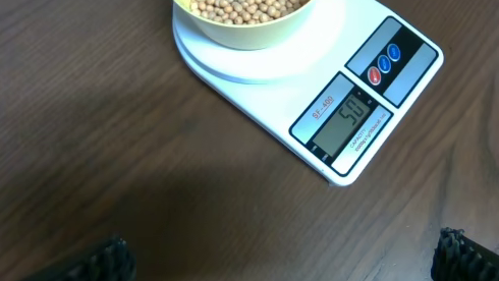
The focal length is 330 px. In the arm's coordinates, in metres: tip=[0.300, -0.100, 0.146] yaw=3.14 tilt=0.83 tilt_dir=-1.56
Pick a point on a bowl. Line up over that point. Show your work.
Bowl: at (229, 35)
Spot straight below the gripper: (285, 263)
Offset right in the image ~ -0.038 m
Offset up in the image ~ 0.142 m
Image right, in the arm's axes = (cos(yaw), sin(yaw)) = (cos(3.14), sin(3.14)) = (-1.000, 0.002)
Image up, in the arm's axes = (-sin(yaw), cos(yaw)) = (-0.002, -1.000)
Move = offset right * image right + offset up * image up = -0.038 * (-1.000, 0.002) + 0.142 * (-0.002, -1.000) = (0.038, -0.142) m
Goal = tip + move = (0.300, -0.100) + (0.038, -0.142) = (0.338, -0.242) m
Distance to move = sqrt(0.038**2 + (-0.142)**2) = 0.147 m
Lined up to begin with (within 0.02 m)? 0.147 >= 0.02, so no
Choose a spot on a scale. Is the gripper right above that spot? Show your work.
Scale: at (329, 87)
Spot straight below the gripper: (285, 263)
Offset right in the image ~ 0.034 m
Offset up in the image ~ 0.130 m
Image right, in the arm's axes = (cos(yaw), sin(yaw)) = (cos(3.14), sin(3.14)) = (-1.000, 0.002)
Image up, in the arm's axes = (-sin(yaw), cos(yaw)) = (-0.002, -1.000)
Move = offset right * image right + offset up * image up = 0.034 * (-1.000, 0.002) + 0.130 * (-0.002, -1.000) = (-0.034, -0.130) m
Goal = tip + move = (0.300, -0.100) + (-0.034, -0.130) = (0.266, -0.230) m
Distance to move = sqrt((-0.034)**2 + (-0.130)**2) = 0.134 m
Lined up (within 0.02 m)? 0.134 >= 0.02, so no
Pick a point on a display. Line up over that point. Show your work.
Display: at (345, 121)
Spot straight below the gripper: (285, 263)
Offset right in the image ~ 0.046 m
Offset up in the image ~ 0.102 m
Image right, in the arm's axes = (cos(yaw), sin(yaw)) = (cos(3.14), sin(3.14)) = (-1.000, 0.002)
Image up, in the arm's axes = (-sin(yaw), cos(yaw)) = (-0.002, -1.000)
Move = offset right * image right + offset up * image up = 0.046 * (-1.000, 0.002) + 0.102 * (-0.002, -1.000) = (-0.046, -0.102) m
Goal = tip + move = (0.300, -0.100) + (-0.046, -0.102) = (0.254, -0.202) m
Distance to move = sqrt((-0.046)**2 + (-0.102)**2) = 0.112 m
Lined up to begin with (within 0.02 m)? 0.112 >= 0.02, so no
